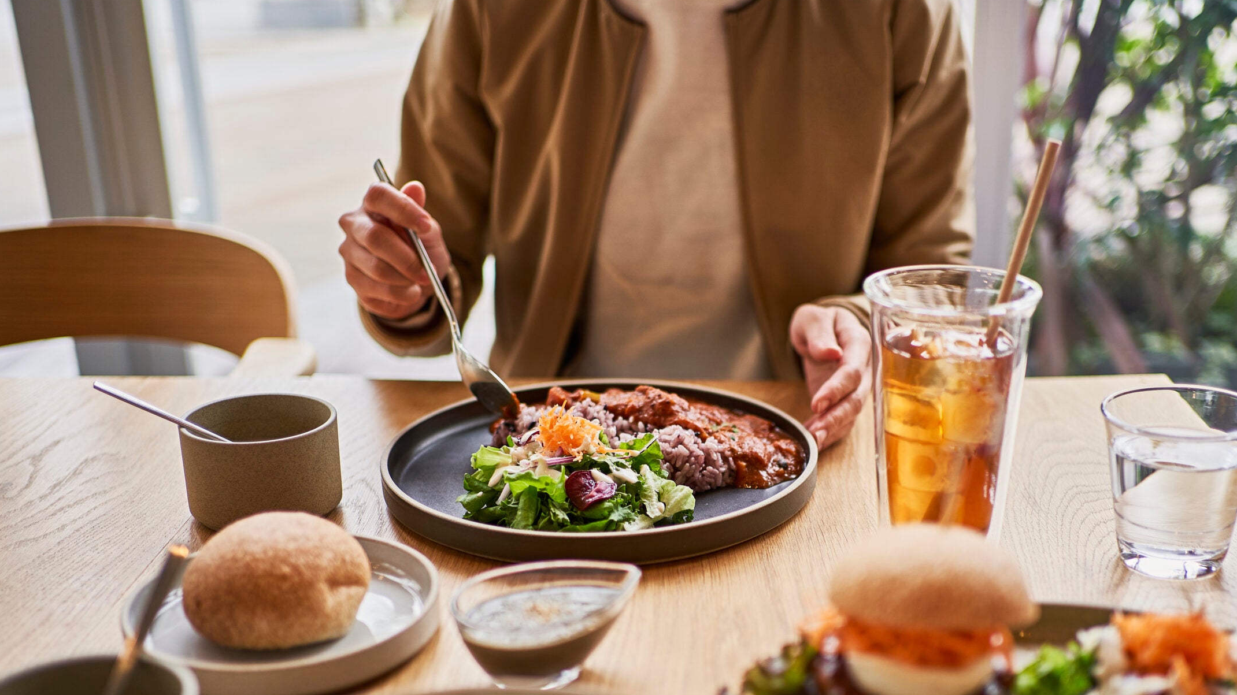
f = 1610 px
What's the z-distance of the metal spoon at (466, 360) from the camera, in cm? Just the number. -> 102.9
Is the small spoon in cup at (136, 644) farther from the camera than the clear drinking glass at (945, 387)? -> no
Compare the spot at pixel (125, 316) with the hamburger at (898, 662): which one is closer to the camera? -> hamburger at (898, 662)
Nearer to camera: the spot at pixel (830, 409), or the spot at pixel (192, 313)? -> spot at pixel (830, 409)
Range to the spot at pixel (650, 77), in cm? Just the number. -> 129.5
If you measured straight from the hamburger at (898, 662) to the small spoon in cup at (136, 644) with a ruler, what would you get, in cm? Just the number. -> 29.3
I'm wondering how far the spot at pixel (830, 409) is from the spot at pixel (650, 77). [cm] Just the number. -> 42.5
